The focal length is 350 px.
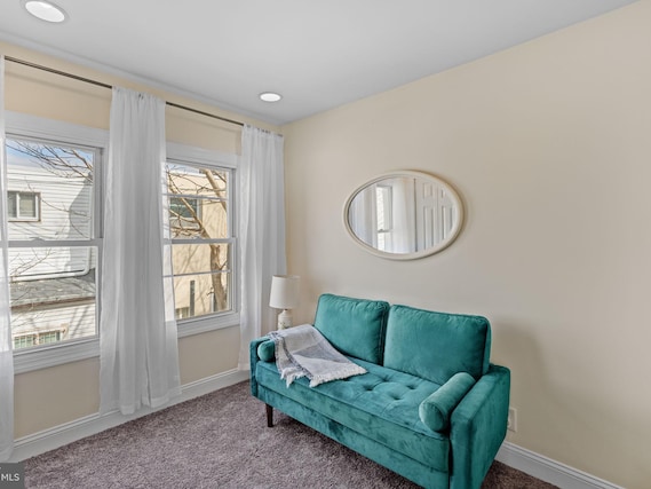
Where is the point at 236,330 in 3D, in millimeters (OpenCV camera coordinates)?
(-851, 814, 3252)

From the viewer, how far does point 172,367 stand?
2.66 m

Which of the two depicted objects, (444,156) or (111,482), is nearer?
(111,482)

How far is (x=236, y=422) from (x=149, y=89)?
260 cm

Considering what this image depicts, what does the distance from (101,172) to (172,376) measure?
1.62 metres

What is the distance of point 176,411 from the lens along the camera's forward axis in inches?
105

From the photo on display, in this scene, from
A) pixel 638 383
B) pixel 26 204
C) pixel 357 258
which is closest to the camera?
pixel 638 383

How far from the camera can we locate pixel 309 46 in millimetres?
2130

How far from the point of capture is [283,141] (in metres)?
3.54

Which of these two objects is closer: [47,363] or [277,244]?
[47,363]

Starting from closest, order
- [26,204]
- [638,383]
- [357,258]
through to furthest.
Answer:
[638,383]
[26,204]
[357,258]

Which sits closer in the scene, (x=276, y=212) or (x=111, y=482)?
(x=111, y=482)

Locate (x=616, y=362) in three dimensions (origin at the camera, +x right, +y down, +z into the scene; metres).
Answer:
(1.51, 0.61, 1.87)

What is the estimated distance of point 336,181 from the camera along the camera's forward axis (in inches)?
124

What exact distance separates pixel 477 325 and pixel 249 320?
199cm

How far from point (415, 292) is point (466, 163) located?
98 cm

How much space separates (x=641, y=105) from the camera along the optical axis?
1.78 metres

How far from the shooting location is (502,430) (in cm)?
199

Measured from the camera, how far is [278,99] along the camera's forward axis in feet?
9.56

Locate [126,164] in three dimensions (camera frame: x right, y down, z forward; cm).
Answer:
(-141, -57, 239)

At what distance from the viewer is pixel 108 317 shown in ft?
7.64

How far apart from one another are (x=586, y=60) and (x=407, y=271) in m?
1.61

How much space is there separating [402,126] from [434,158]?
39cm
